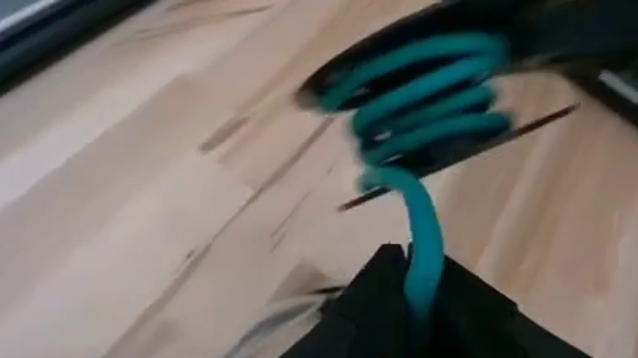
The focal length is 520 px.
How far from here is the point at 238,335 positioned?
0.842 feet

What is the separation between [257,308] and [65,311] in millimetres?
89

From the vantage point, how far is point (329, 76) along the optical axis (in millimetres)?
130

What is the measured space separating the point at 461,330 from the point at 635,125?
0.437m

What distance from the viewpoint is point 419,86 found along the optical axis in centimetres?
12.3

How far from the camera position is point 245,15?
0.368m

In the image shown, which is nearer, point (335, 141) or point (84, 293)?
point (84, 293)

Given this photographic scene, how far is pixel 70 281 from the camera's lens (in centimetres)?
25.0

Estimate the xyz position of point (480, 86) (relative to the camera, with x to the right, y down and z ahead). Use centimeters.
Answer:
(3.9, -2.3, 12.3)

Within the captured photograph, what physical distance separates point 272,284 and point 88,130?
13.4 centimetres

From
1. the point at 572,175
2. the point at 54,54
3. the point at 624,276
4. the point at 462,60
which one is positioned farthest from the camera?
the point at 572,175

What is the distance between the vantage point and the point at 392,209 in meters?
0.317

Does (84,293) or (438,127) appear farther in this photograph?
(84,293)

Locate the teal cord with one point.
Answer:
(419,262)

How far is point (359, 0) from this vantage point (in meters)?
0.410

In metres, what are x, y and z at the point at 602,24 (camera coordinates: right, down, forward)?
(0.076, -0.041, 0.133)

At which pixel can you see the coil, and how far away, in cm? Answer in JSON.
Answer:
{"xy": [419, 95], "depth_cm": 12.3}

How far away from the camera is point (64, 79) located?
11.96 inches

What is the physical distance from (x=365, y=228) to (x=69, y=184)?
0.164 meters
